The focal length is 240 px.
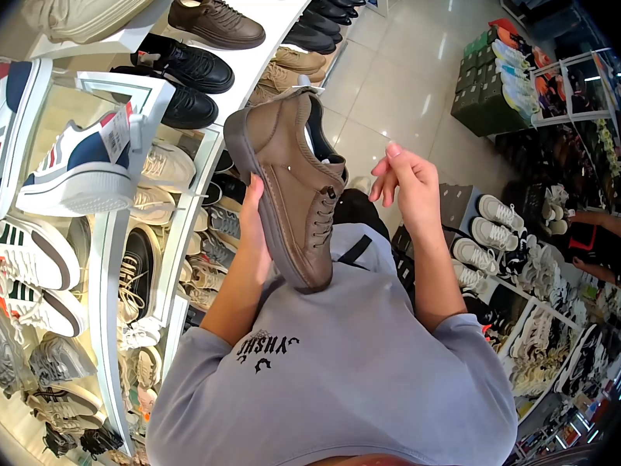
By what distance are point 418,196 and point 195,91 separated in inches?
19.59

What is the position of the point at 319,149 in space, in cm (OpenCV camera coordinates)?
(1.2, -10.8, 29.5)

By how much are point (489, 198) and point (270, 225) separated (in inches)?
39.79

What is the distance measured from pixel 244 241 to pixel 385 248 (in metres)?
0.379

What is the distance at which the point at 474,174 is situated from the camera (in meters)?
1.428

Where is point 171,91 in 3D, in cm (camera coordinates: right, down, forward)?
(-18.6, -19.6, 24.0)

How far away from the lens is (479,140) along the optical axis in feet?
4.531

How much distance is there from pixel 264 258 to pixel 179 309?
27.03 inches

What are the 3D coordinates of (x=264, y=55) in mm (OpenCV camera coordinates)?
(-110, -459, 479)

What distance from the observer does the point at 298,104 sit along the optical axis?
231mm

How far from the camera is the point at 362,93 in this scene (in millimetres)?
1307

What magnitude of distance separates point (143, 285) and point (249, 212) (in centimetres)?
45.7

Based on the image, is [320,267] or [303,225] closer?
[303,225]

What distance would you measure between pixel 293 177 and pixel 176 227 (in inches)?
17.17

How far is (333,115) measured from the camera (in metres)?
1.348

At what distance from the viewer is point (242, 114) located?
24.7cm

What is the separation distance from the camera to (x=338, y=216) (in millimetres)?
907

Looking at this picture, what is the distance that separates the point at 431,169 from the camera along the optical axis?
245mm

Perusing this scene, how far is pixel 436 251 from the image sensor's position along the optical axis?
0.270 m
